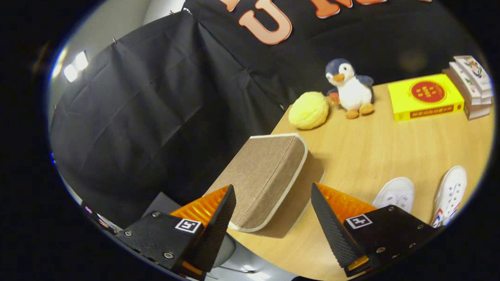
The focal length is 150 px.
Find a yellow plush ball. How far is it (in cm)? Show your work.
Location: (308, 110)
Opposite edges: (289, 111), (329, 111)
Size in pixels = 329 - 289 = 40 px
Real size ≈ 15.6 cm
Distance = focal length · real size / size in pixels = 150 · 15.6 / 40 = 58.5 cm
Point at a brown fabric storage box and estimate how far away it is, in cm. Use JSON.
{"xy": [265, 179], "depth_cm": 28.0}
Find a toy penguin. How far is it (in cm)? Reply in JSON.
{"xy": [350, 88], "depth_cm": 46.5}
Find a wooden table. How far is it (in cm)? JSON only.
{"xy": [387, 155], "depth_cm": 30.4}
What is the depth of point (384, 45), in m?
0.43
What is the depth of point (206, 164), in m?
0.97
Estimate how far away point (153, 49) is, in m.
0.78
